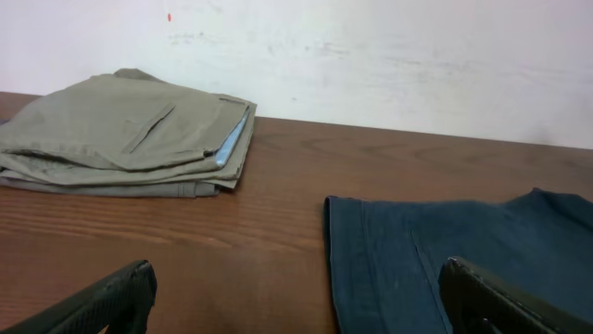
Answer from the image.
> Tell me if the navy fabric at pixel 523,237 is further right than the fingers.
Yes
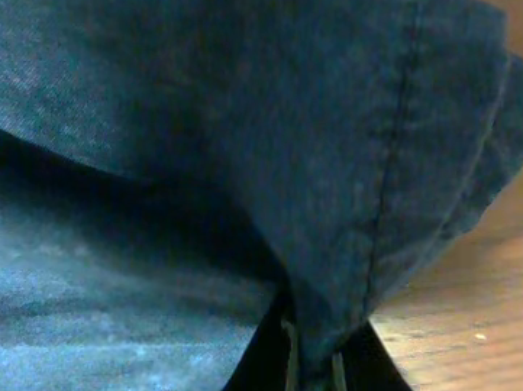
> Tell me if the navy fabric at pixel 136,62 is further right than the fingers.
No
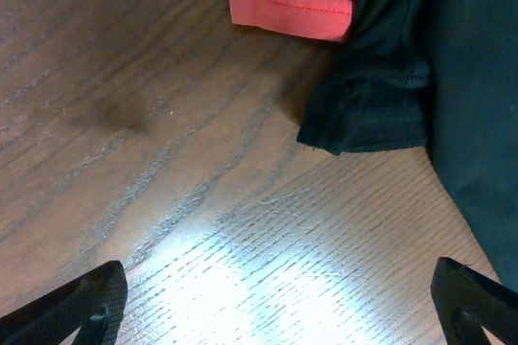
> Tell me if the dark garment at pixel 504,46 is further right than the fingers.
Yes
